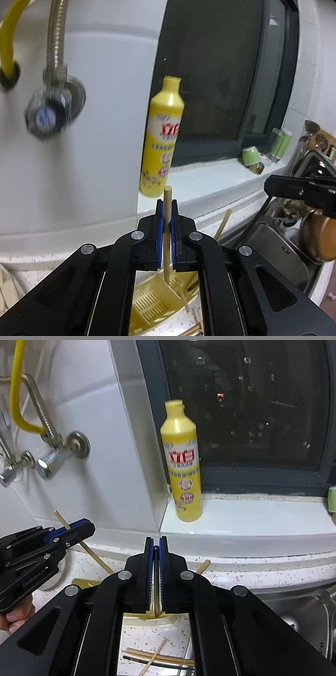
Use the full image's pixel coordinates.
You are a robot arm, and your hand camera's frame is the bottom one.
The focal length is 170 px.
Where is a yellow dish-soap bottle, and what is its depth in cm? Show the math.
Pixel: (184, 466)
Edge pixels: (166, 462), (199, 459)
Span in the image = sqrt((199 - 166)^2 + (462 - 459)^2) = 33 px
Actual span: about 5.5 cm
Distance from the camera = focal length * actual span / span in the image = 170 * 5.5 / 33 = 28.3 cm
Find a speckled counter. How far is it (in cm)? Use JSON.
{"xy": [243, 574], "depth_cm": 36.5}
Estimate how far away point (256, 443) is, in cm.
30.3
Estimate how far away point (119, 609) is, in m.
0.061
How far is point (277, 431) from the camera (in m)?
0.267
